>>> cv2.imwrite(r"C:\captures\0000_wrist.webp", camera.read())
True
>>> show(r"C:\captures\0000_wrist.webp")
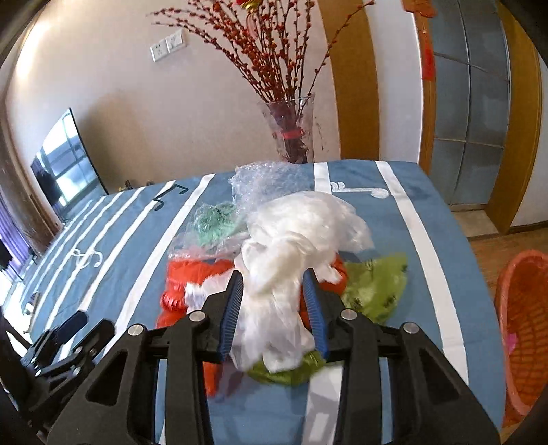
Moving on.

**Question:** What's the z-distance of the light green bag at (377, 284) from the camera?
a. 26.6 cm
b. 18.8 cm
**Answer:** b

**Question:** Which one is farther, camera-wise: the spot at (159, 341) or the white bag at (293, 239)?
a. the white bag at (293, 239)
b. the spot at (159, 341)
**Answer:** a

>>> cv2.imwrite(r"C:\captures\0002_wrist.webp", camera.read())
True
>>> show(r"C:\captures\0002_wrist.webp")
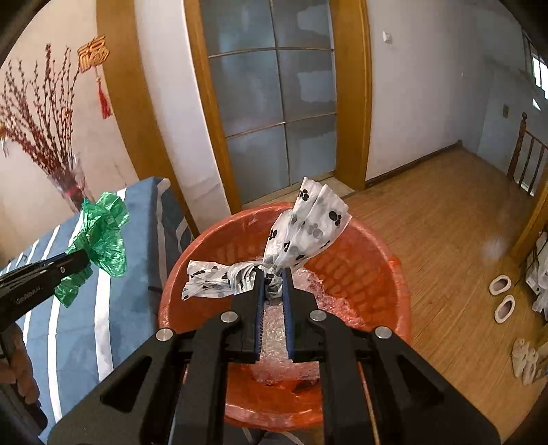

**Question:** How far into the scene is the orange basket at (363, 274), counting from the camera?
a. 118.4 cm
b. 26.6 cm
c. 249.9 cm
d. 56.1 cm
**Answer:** b

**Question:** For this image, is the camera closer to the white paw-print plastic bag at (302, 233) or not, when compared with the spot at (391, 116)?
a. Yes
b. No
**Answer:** a

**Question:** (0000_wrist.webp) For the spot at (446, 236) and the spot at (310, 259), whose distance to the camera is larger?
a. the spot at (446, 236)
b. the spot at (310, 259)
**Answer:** a

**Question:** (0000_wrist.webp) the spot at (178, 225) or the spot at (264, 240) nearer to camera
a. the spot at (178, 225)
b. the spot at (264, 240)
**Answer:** b

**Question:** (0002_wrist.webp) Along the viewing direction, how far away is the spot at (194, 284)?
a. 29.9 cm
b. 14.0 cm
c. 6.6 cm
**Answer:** b

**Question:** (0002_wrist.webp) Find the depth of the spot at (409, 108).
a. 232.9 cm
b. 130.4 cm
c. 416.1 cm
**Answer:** b

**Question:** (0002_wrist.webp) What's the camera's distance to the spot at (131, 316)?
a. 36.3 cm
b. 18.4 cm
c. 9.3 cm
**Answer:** b

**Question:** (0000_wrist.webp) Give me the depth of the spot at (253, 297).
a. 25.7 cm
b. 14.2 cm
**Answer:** b

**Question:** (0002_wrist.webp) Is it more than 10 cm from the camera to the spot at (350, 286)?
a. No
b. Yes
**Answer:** b

